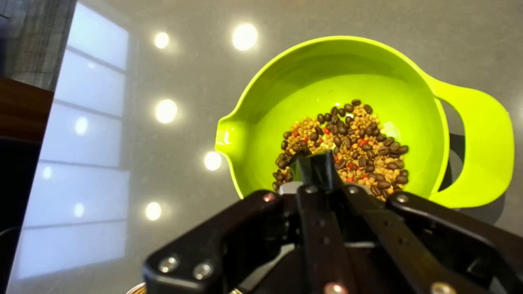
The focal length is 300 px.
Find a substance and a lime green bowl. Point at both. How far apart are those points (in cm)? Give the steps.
Substance: at (369, 165), depth ≈ 30.0 cm
Lime green bowl: at (338, 68), depth ≈ 30.8 cm
Difference across the image ≈ 10.4 cm
Depth difference = 30.8 - 30.0 = 0.8 cm
Total distance = √(difference across the image² + depth difference²) = √(10.4² + 0.8²) = 10.4 cm
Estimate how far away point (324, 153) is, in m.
0.167
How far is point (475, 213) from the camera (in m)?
0.277
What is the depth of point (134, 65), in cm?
51.3
